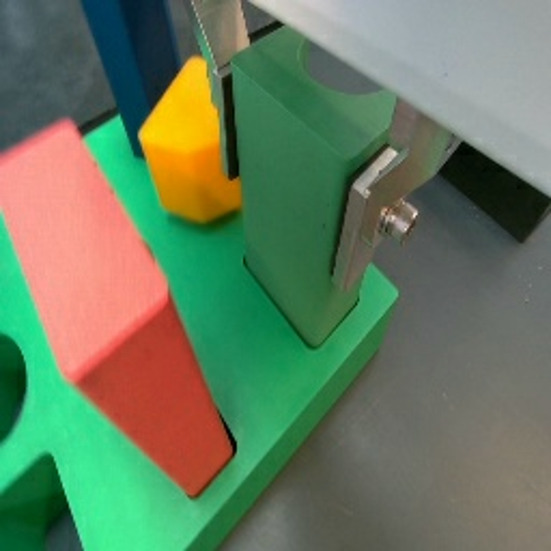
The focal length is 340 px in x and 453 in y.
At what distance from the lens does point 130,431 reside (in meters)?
0.086

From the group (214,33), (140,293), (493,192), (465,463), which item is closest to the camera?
(140,293)

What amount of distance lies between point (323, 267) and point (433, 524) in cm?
13.1

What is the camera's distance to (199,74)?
19.9cm

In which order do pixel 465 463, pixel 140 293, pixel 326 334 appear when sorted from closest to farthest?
pixel 140 293 < pixel 326 334 < pixel 465 463

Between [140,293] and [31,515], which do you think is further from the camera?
[31,515]

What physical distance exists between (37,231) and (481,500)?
22.5cm

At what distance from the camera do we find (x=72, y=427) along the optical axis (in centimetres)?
16.3

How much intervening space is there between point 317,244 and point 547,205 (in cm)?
20.5

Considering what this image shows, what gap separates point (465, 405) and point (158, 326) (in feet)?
0.672

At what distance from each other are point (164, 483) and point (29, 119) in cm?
31.3

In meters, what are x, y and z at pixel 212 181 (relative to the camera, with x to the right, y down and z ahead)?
(-0.031, -0.040, 0.186)

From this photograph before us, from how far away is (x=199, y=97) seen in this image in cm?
18.8

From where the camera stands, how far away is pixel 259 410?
0.533ft

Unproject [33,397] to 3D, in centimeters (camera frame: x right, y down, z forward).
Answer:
(-12.1, 4.6, 17.1)

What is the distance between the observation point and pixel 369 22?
69 millimetres

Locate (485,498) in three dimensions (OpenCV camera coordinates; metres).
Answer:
(0.120, 0.092, 0.185)

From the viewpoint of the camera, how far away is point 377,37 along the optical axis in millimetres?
69

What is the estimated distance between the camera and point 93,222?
0.268 ft

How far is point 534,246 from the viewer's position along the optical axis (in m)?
0.257

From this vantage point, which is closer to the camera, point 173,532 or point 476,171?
point 173,532

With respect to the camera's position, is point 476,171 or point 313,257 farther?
point 476,171

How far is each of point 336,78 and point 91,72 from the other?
0.256 meters
